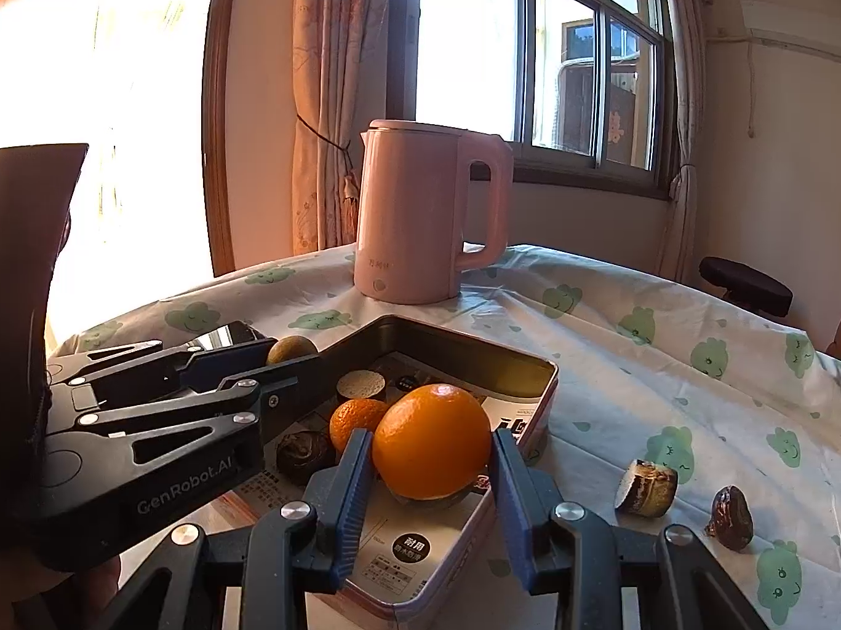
> Moving the pink kettle so it sits at the orange at (432, 442): farther from the camera, or closer to the camera?
Closer
> Considering only the image's vertical axis, to reach the orange at (432, 442), which way does the pink kettle need to move?
Down
> With the gripper camera view in mind, would the orange at (432, 442) be wider than 20 millimeters?
Yes
